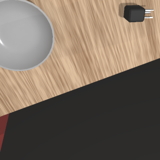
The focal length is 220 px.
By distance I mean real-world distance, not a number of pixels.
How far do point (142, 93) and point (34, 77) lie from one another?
2.014 feet

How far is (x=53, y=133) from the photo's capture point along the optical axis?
0.924 m

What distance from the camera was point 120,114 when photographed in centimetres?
88.4

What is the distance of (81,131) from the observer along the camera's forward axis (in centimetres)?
88.2

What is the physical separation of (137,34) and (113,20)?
59 millimetres

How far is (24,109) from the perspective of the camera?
1.155 meters

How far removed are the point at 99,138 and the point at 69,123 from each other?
0.169 meters

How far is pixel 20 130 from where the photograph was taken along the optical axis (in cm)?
101.7

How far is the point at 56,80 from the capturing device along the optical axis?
18.22 inches

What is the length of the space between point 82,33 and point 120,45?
0.080m

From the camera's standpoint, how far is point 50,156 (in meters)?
0.826

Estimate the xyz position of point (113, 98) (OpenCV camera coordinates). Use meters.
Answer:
(0.148, 0.081, 0.983)

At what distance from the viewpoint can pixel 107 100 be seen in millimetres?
984

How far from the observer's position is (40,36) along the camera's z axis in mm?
406

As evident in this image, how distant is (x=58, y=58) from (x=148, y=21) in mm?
187

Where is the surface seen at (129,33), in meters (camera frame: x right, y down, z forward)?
(0.096, -0.089, 0.433)

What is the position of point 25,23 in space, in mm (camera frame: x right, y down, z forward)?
(-96, -99, 394)
